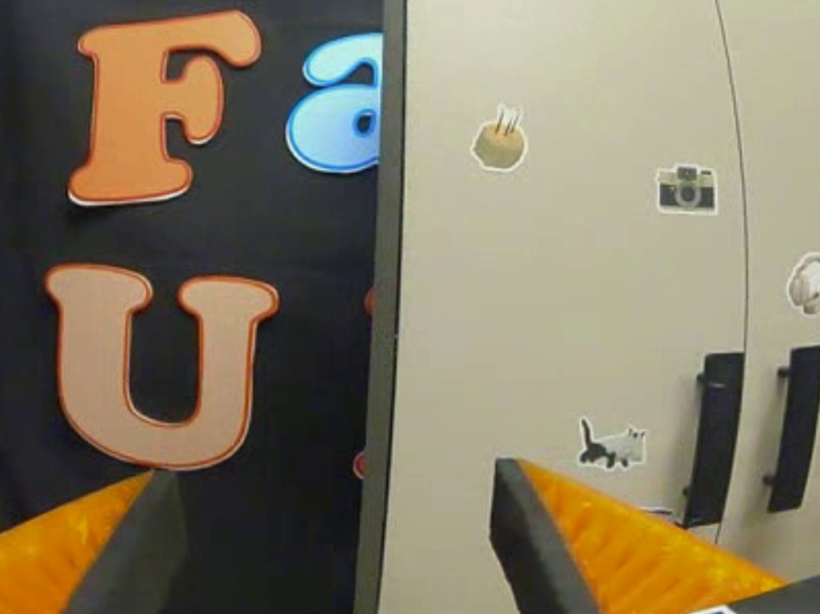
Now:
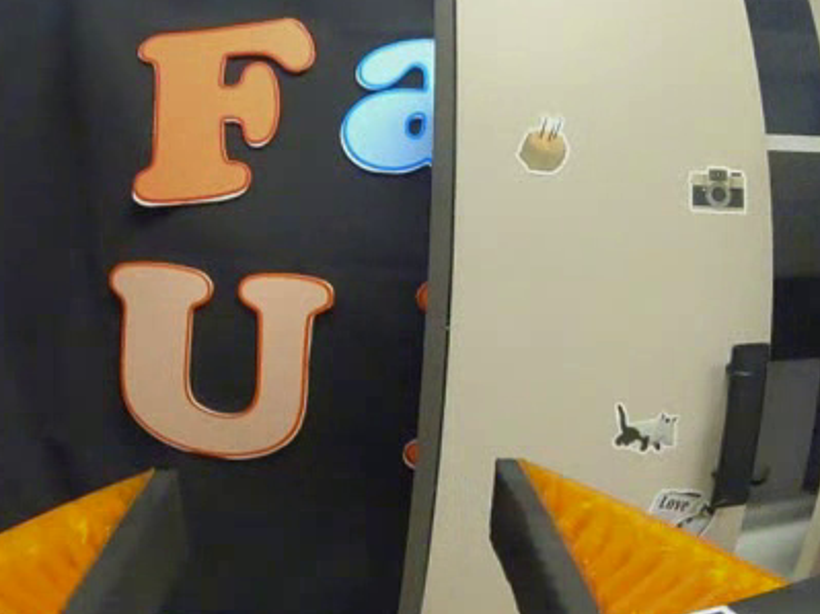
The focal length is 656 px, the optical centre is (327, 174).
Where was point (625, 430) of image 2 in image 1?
[591, 446]
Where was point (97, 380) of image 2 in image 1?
[34, 387]
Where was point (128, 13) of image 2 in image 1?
[69, 5]
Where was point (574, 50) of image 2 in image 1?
[533, 39]
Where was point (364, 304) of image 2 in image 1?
[308, 310]
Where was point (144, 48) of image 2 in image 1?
[85, 41]
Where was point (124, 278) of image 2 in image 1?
[60, 281]
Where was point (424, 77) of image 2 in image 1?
[373, 72]
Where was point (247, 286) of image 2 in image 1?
[188, 290]
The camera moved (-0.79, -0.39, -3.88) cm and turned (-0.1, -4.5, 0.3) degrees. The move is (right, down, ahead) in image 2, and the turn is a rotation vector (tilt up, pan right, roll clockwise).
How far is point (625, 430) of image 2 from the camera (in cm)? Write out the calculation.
Same point in image 1: (591, 446)
Lens distortion: too large to triangulate
Depth: about 42.2 cm
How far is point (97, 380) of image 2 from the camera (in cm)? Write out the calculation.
Same point in image 1: (34, 387)
Lens distortion: too large to triangulate
Depth: about 93.9 cm
